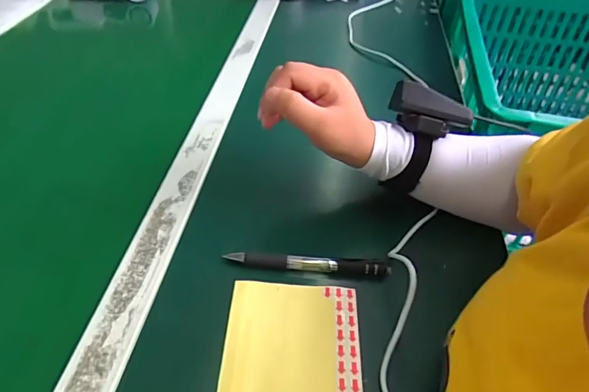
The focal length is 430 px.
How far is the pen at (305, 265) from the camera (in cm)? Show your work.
Opposite edges: (226, 260), (389, 270)
Real span across the line of sight ≈ 14.3 cm
Span in pixels = sqrt((389 - 226)^2 + (270 - 260)^2) = 163 px
Distance = focal length * real span / span in pixels = 430 * 14.3 / 163 = 37.7 cm
